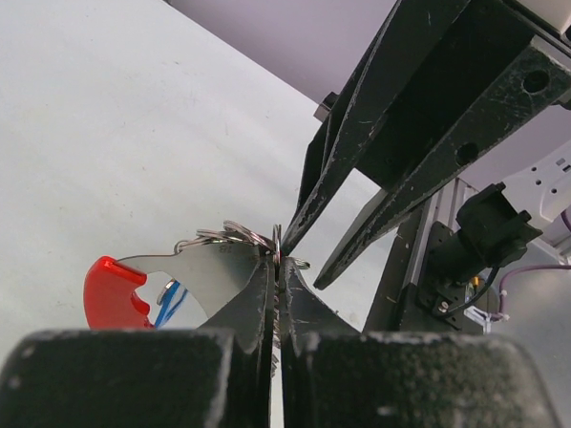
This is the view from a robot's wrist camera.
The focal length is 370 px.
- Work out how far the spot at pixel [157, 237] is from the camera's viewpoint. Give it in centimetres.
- ~39.8 cm
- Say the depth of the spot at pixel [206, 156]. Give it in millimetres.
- ~517 mm
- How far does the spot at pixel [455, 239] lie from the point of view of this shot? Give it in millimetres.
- ~529 mm
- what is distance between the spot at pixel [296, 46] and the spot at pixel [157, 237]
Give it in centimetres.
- ~56.9 cm
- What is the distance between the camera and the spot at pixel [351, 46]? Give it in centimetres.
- ~74.6 cm
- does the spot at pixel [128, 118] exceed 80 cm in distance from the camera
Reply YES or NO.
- NO
